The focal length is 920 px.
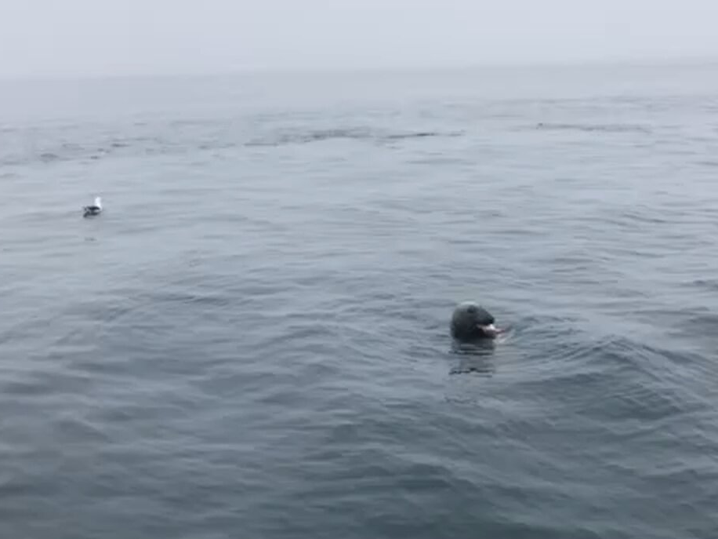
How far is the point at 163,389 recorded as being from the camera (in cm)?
1758

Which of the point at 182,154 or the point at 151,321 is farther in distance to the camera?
the point at 182,154

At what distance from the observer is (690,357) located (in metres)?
18.0

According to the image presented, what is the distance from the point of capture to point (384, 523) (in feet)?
41.0

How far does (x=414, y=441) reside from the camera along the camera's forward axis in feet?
49.1

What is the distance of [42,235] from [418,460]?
22588 millimetres

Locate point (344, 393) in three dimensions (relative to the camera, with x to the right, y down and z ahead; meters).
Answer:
(-0.27, 2.30, 17.07)

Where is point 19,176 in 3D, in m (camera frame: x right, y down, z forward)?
(-17.35, -4.77, 47.91)

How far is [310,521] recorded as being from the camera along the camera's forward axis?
41.3 ft

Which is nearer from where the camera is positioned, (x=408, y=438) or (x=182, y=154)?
(x=408, y=438)

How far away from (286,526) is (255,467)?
1.86 m

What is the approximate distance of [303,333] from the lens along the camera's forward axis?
67.8 feet

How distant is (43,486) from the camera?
546 inches

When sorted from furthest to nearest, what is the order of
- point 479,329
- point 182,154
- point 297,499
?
point 182,154 > point 479,329 > point 297,499

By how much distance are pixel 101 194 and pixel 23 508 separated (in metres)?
29.8

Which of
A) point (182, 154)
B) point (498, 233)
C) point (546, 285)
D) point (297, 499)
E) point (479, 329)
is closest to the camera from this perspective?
point (297, 499)

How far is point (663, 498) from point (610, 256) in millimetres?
14803

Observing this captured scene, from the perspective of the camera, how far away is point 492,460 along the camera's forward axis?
14148mm

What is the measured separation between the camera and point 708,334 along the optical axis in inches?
759

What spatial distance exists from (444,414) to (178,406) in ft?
15.8

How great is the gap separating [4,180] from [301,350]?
3210 centimetres

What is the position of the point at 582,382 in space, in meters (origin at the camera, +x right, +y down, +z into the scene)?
(4.15, 2.10, 16.91)

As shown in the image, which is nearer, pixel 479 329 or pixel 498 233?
pixel 479 329
